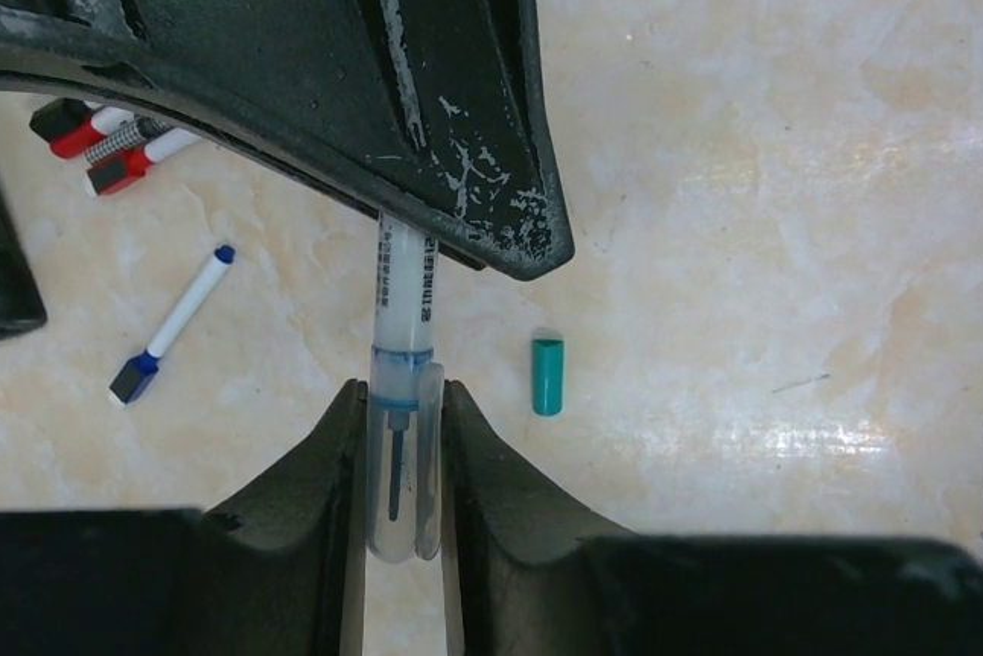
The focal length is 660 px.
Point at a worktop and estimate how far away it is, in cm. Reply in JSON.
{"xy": [755, 177], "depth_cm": 23.5}
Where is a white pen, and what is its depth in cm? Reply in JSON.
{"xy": [405, 288], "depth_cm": 11.8}
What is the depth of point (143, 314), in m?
0.335
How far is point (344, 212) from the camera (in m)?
0.287
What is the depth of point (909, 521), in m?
0.245
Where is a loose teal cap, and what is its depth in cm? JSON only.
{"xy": [548, 375], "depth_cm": 26.6}
